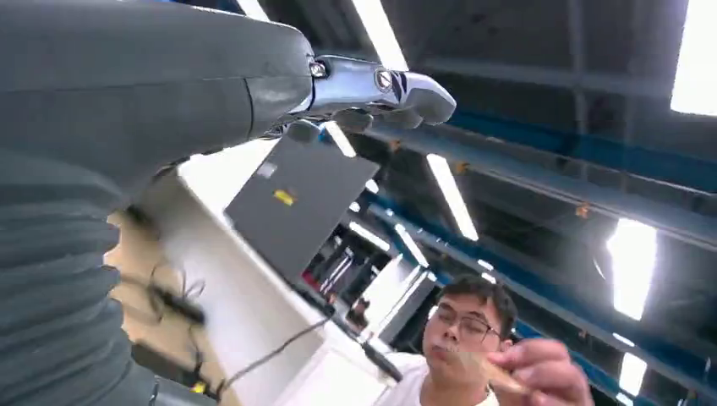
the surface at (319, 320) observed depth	59 cm
